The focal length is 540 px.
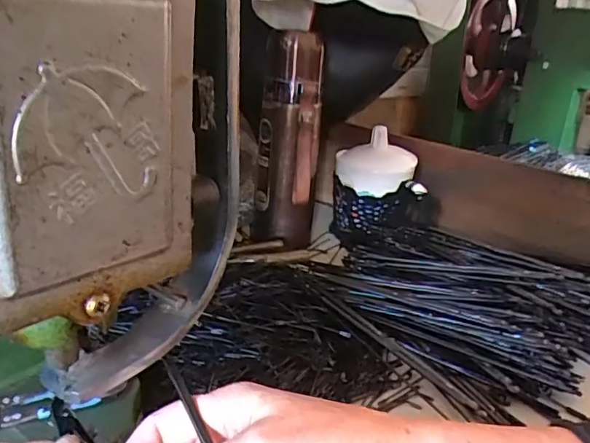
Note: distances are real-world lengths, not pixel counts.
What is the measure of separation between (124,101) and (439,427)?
0.653ft

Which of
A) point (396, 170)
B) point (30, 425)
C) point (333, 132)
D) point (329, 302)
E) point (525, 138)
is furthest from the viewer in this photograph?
point (525, 138)

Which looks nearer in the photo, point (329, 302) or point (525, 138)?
point (329, 302)

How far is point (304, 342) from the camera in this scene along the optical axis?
41.3cm

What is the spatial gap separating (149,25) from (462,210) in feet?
1.66

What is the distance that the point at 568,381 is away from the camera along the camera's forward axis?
399 millimetres

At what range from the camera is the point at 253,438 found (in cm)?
22.4

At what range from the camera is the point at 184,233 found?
0.23 meters

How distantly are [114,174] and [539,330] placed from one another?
0.36 m

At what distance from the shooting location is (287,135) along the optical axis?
564 millimetres

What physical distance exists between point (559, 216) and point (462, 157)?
127 mm

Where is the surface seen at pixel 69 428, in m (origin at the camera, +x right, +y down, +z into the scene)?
(-0.102, 0.094, 0.247)

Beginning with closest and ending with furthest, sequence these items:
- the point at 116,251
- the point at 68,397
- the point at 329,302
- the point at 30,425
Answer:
the point at 116,251 < the point at 68,397 < the point at 30,425 < the point at 329,302

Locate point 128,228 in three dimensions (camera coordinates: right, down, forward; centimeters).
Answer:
(-6.1, 0.3, 20.0)

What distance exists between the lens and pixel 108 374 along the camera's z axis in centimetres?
24.9

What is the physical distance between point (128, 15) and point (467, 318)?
1.139ft

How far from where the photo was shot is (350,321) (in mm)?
437

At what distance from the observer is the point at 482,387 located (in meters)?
0.39

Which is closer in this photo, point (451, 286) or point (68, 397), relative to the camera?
point (68, 397)

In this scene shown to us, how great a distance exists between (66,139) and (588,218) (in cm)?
52.4

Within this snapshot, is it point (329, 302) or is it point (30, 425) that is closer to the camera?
point (30, 425)

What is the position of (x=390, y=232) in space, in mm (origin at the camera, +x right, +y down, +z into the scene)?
(107, 12, 608)

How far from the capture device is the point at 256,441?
22.3 cm
